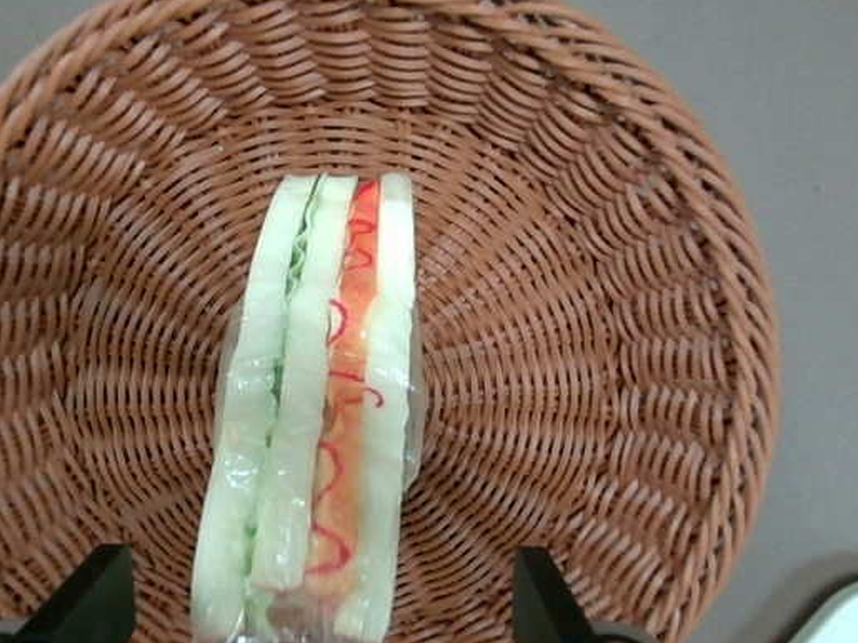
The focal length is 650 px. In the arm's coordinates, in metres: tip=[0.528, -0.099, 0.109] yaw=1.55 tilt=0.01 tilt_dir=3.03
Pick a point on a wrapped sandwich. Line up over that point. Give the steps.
Wrapped sandwich: at (314, 442)
Spot straight below the gripper: (328, 557)
Error right in the picture ≈ -0.003 m
Error up in the picture ≈ 0.029 m
Picture right, in the arm's axes = (cos(yaw), sin(yaw)) = (cos(1.55), sin(1.55)) = (0.021, 1.000)
Picture up, in the arm's axes = (-sin(yaw), cos(yaw)) = (-1.000, 0.021)
Move = error right × picture right + error up × picture up = -0.003 × (0.021, 1.000) + 0.029 × (-1.000, 0.021) = (-0.029, -0.002) m
Target = tip + move = (0.528, -0.099) + (-0.029, -0.002) = (0.499, -0.101) m
Distance to move = √((-0.029)² + (-0.002)²) = 0.029 m
Lined up already (within 0.02 m)? 0.029 ≥ 0.02, so no
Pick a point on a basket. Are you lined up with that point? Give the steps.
Basket: at (638, 360)
Spot straight below the gripper: (328, 557)
Error right in the picture ≈ 0.115 m
Error up in the picture ≈ 0.033 m
Picture right, in the arm's axes = (cos(yaw), sin(yaw)) = (cos(1.55), sin(1.55)) = (0.021, 1.000)
Picture up, in the arm's axes = (-sin(yaw), cos(yaw)) = (-1.000, 0.021)
Move = error right × picture right + error up × picture up = 0.115 × (0.021, 1.000) + 0.033 × (-1.000, 0.021) = (-0.031, 0.116) m
Target = tip + move = (0.528, -0.099) + (-0.031, 0.116) = (0.497, 0.017) m
Distance to move = √((-0.031)² + 0.116²) = 0.120 m
Lined up (within 0.02 m)? 0.120 ≥ 0.02, so no
